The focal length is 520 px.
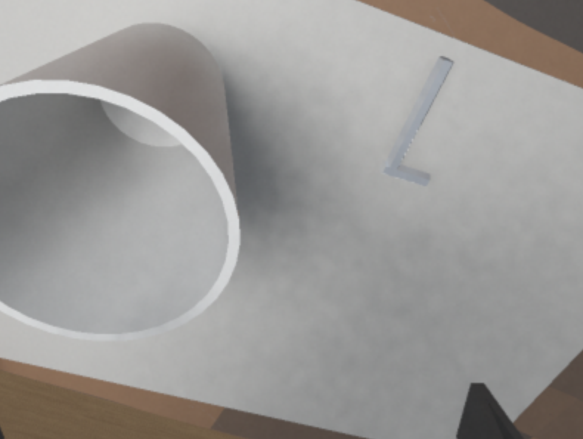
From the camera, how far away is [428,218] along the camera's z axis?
0.267 meters

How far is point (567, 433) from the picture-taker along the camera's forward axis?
0.376m

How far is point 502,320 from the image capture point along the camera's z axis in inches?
12.16

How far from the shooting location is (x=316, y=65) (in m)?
0.220

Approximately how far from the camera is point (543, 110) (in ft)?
0.773

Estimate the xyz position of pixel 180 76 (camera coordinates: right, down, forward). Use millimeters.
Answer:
(-33, -43, 152)

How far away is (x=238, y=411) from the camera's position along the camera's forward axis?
1.156 feet

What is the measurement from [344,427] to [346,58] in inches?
10.07

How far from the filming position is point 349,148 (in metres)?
0.243

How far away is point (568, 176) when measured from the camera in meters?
0.256

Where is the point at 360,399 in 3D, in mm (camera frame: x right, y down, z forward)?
(45, 118, 346)

